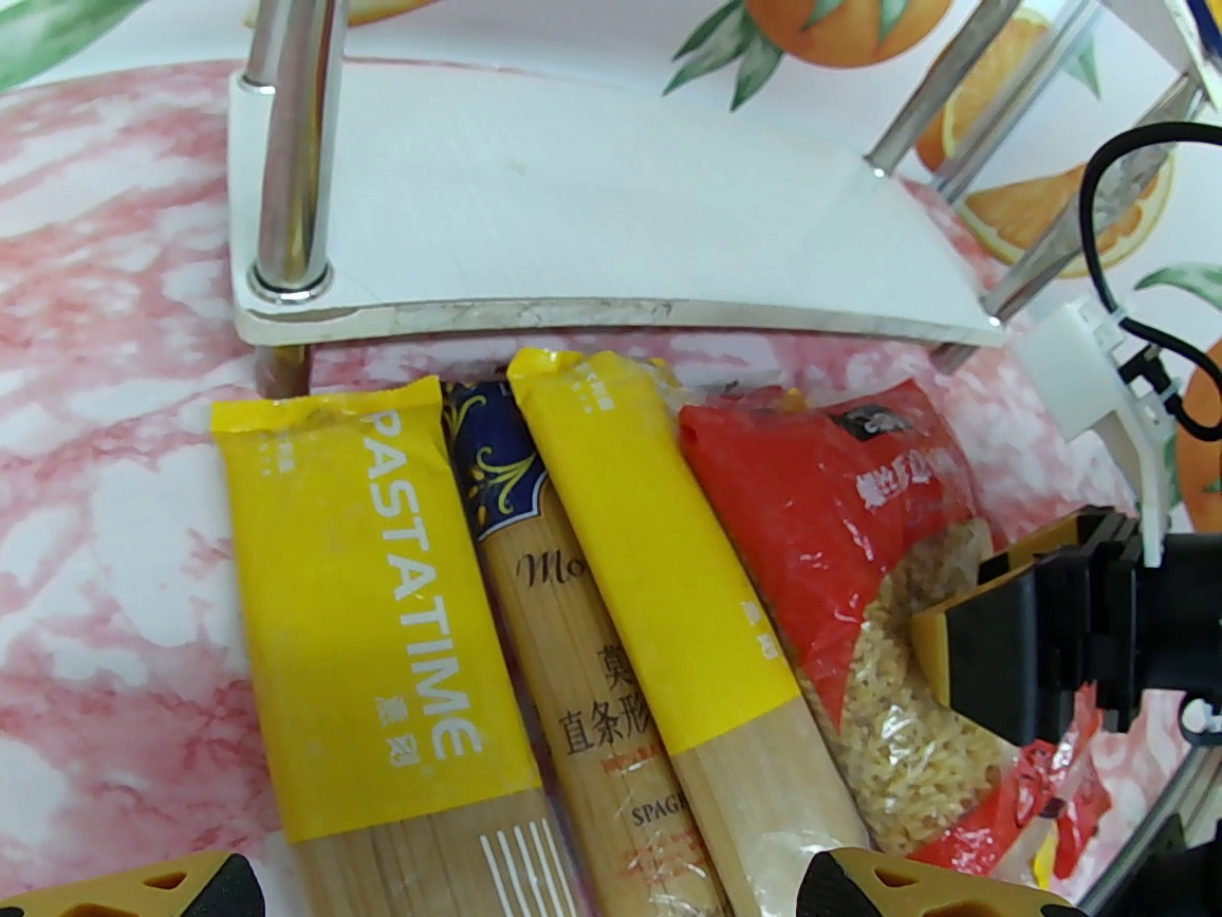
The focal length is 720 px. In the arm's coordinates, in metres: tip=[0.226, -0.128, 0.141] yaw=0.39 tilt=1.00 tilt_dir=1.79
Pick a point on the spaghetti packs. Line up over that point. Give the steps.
Spaghetti packs: at (376, 593)
Spot straight below the gripper: (390, 887)
Gap right in the image: about -0.007 m
Gap up in the image: about 0.093 m
Image right, in the arm's axes = (cos(yaw), sin(yaw)) = (cos(0.39), sin(0.39)) = (0.925, 0.380)
Image up, in the arm's axes = (-sin(yaw), cos(yaw)) = (-0.380, 0.925)
Move = gap right * image right + gap up * image up = -0.007 * (0.925, 0.380) + 0.093 * (-0.380, 0.925) = (-0.042, 0.083) m
Target = tip + move = (0.226, -0.128) + (-0.042, 0.083) = (0.184, -0.045) m
Distance to move = sqrt((-0.042)^2 + 0.083^2) = 0.093 m
Lined up already (within 0.02 m)? 0.093 >= 0.02, so no
